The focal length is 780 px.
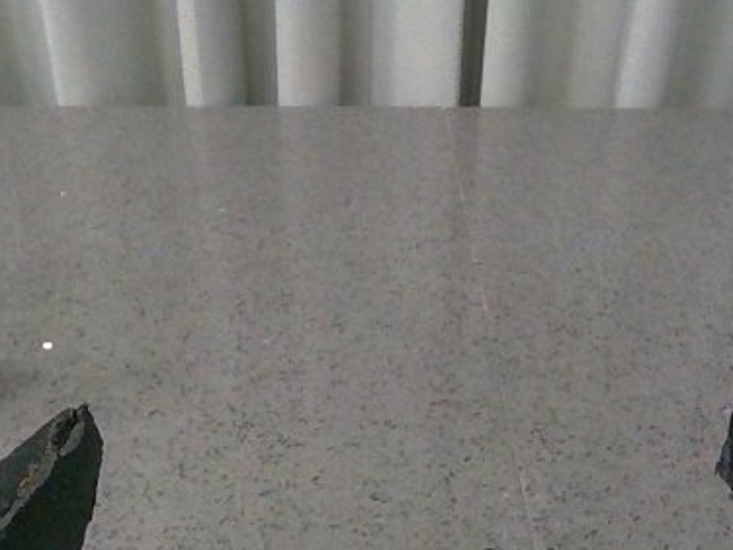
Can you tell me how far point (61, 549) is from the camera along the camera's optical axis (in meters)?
0.09

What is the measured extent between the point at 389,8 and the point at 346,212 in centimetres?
25.0

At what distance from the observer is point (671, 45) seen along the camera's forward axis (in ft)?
2.17

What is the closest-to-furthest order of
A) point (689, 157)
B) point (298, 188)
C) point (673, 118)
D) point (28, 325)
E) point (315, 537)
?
point (315, 537) < point (28, 325) < point (298, 188) < point (689, 157) < point (673, 118)

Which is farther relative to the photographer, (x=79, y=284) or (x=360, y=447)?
(x=79, y=284)

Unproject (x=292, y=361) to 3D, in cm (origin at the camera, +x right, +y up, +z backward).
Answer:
(-3.5, -4.1, -36.9)

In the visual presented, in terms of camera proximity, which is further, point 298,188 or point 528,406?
point 298,188

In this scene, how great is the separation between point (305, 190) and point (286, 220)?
0.144ft

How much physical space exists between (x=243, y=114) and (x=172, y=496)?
1.343 feet

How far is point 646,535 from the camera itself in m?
0.29

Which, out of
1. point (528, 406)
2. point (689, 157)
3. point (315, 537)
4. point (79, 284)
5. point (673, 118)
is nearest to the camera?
point (315, 537)

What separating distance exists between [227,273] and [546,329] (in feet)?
0.57

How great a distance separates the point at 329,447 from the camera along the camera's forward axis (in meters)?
0.32

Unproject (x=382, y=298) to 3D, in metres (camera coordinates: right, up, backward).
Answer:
(0.008, -0.012, -0.417)

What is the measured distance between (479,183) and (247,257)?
0.18 metres

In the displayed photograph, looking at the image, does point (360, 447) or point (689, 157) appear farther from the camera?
point (689, 157)

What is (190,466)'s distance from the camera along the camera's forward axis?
0.31 m

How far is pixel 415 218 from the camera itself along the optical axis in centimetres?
49.7

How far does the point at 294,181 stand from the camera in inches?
21.23

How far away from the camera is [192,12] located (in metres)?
0.64

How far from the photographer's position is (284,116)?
64.3 centimetres

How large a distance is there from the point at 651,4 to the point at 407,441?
0.48 metres

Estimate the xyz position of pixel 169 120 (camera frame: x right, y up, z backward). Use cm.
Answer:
(-16.3, 12.8, -63.2)
